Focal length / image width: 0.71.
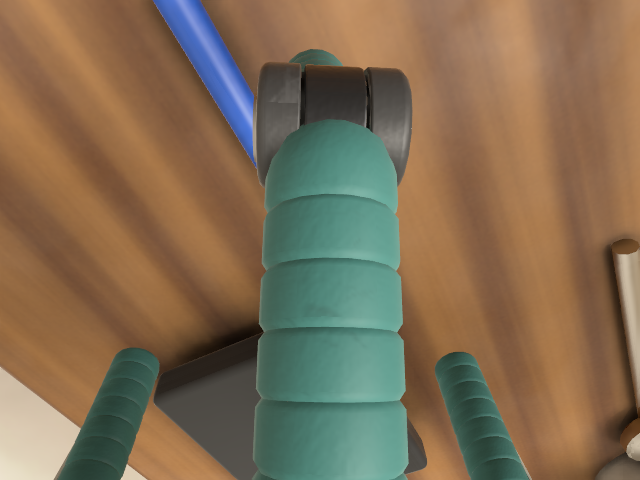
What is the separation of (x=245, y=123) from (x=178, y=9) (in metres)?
0.036

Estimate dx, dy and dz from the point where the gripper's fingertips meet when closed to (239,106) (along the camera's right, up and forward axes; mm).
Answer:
(-20, 56, 12)

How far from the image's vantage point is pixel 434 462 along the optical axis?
0.899 feet

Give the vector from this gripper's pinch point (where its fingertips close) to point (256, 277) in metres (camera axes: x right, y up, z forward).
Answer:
(-0.022, -0.002, 0.063)

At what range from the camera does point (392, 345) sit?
4.0 cm

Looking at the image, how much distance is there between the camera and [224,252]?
0.609 ft

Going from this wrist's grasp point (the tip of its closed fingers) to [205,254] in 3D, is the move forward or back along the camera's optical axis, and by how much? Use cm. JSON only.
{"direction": "forward", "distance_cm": 5.5}

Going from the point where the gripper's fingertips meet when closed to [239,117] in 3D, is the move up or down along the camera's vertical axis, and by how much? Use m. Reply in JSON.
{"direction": "up", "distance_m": 0.053}

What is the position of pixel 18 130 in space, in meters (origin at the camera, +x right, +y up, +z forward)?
(-0.102, 0.037, 0.155)

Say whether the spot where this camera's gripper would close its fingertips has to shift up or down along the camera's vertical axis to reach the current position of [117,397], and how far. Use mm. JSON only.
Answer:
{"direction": "down", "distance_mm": 28}

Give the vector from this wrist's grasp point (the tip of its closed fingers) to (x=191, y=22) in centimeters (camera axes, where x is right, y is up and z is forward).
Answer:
(-3.2, 7.6, -0.1)

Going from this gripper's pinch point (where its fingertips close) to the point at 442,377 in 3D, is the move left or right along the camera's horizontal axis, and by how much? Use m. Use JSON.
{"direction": "right", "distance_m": 0.042}

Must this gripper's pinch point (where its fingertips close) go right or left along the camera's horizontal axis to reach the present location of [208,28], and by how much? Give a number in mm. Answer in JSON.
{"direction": "left", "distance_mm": 28}

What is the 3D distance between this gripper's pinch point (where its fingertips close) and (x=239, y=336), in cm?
9.2

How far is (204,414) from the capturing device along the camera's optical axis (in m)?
0.198

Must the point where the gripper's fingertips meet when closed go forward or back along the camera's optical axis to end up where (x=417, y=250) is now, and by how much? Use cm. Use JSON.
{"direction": "forward", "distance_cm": 5.9}

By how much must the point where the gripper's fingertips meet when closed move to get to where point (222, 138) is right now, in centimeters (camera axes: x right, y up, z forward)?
(-2.9, 5.0, 3.0)

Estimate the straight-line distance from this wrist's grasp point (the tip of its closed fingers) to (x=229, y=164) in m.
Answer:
0.061
